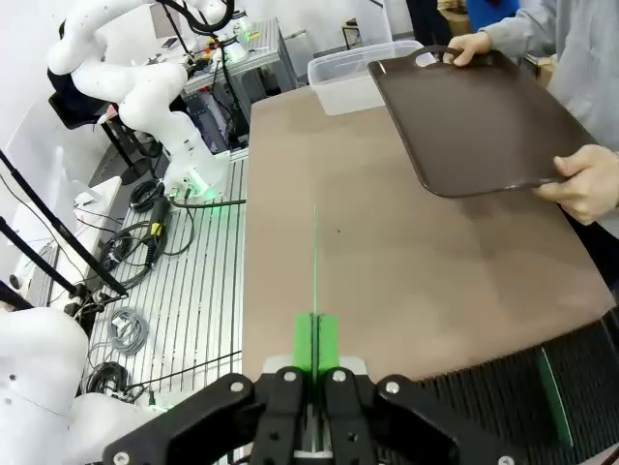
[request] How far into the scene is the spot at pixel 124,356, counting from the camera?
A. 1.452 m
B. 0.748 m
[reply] B.
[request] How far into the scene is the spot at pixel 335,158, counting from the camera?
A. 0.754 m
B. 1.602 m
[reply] A.
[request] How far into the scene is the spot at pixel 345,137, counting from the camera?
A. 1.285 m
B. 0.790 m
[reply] B.
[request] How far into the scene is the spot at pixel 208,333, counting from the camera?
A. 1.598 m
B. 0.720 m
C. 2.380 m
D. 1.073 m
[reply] B.
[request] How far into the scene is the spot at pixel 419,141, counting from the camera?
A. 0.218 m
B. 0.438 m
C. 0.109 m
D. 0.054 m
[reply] B.
